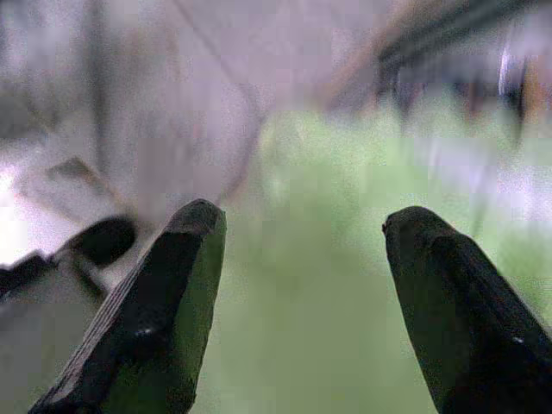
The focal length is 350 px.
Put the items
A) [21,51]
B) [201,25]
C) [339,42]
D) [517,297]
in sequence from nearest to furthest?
[517,297]
[21,51]
[201,25]
[339,42]

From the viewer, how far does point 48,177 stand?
566mm

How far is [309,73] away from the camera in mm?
711

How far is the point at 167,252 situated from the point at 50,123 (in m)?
0.62

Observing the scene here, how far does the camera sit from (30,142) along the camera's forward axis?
0.55 m

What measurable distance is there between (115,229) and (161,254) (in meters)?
0.60

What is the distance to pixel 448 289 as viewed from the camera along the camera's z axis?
0.220ft

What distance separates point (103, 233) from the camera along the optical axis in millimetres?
605

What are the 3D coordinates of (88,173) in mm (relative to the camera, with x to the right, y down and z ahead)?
(-316, -49, 584)

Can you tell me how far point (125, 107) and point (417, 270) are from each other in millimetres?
619

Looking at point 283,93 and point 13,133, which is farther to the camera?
point 283,93

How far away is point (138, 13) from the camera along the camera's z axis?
599mm

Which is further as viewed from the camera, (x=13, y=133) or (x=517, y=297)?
(x=13, y=133)

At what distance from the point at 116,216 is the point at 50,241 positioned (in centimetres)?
10.8

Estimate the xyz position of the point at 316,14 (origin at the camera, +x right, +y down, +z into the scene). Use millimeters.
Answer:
(80, -384, 711)

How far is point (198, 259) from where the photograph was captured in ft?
0.23

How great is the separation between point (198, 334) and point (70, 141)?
1.989 feet

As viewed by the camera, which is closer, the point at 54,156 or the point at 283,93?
the point at 54,156

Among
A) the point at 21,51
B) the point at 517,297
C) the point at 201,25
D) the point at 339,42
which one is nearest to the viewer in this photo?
the point at 517,297

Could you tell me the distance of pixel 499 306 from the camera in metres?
0.06

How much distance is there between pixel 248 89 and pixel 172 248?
0.64m

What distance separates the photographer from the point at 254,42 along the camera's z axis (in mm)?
670

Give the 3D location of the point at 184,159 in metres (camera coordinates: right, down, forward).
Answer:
(-0.169, -0.078, 0.635)
